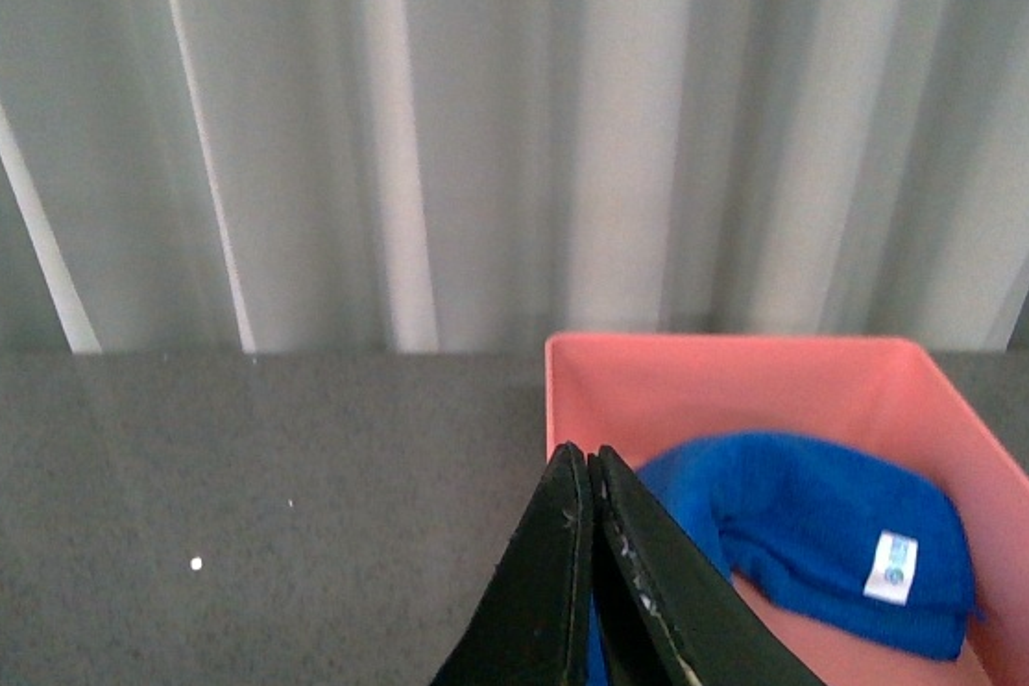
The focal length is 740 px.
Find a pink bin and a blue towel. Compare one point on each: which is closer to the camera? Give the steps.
Pink bin: pixel (638, 396), depth ~ 51.4 cm
Blue towel: pixel (847, 539), depth ~ 41.3 cm
Depths: 41.3 < 51.4
Closer to the camera: blue towel
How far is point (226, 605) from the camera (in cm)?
43.9
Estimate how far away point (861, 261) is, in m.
0.648
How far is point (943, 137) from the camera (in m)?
0.598
